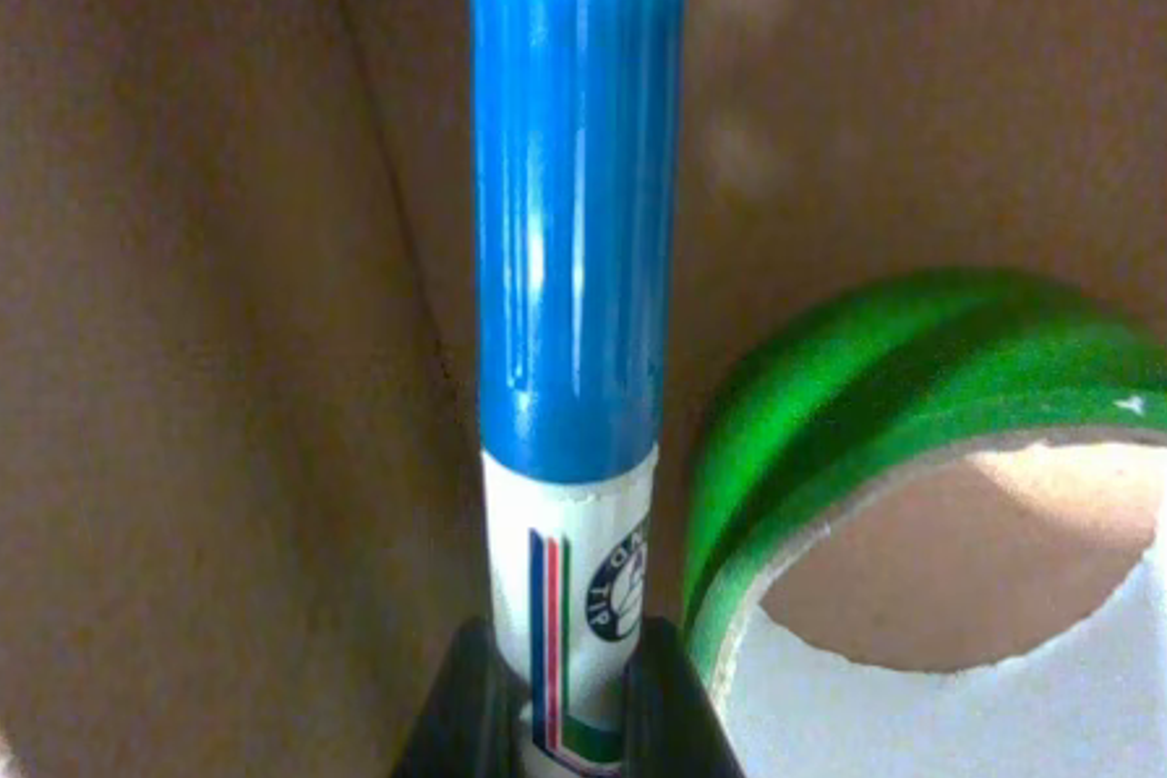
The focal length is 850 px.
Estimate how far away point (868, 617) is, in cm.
16.2
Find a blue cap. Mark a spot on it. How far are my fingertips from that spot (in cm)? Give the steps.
Where the fingertips would meet: pixel (570, 657), depth ~ 9.5 cm
Blue cap: pixel (575, 6), depth ~ 5.7 cm
Ahead = object depth - fingertip depth = 5.7 - 9.5 = -3.8 cm
Right of the fingertips ~ 0.0 cm
Down from the fingertips ~ -5.8 cm
Total distance = sqrt(ahead**2 + right**2 + down**2) = sqrt((-3.8)**2 + 0.0**2 + (-5.8)**2) = 6.9 cm
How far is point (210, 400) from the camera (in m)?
0.090
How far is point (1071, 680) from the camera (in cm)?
15.3
